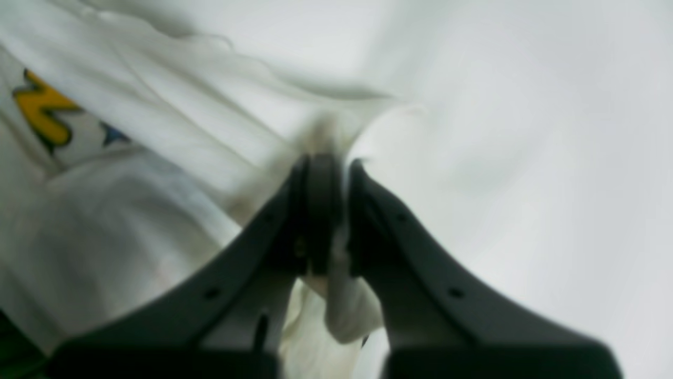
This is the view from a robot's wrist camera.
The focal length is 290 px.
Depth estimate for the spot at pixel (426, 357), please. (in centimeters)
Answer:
Maybe 3.9 centimeters.
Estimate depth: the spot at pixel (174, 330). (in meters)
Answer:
Estimated at 0.048 meters.
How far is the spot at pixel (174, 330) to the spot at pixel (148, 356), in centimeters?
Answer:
1.0 centimeters
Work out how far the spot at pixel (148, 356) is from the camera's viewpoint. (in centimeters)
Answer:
Estimated at 3.8 centimeters.
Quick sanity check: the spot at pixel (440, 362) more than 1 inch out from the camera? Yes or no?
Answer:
Yes.
